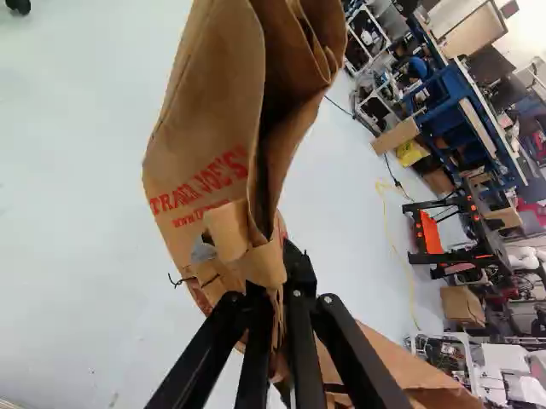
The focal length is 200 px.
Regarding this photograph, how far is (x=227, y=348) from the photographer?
11.3cm

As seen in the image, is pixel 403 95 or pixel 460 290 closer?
pixel 460 290

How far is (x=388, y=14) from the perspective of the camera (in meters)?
2.492

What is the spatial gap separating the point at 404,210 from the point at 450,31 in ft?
21.637

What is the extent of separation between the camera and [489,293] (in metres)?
2.566

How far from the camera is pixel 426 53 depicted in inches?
155.14

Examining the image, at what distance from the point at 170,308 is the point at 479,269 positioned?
305.5 cm

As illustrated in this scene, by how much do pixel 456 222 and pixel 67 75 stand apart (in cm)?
505.4

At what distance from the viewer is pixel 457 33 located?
5342mm

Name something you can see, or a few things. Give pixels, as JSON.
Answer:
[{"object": "bag", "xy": [204, 158]}]

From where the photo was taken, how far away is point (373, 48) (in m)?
2.771

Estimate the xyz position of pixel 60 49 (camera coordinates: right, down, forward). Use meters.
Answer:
(-1.009, -0.753, 0.884)

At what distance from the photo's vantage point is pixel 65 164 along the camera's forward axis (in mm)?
767

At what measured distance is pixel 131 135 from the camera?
0.956 metres

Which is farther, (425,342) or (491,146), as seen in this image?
(491,146)

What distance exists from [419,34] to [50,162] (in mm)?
5755

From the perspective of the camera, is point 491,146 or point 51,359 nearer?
point 51,359

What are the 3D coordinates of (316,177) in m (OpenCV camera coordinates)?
(0.292, -0.290, 1.671)
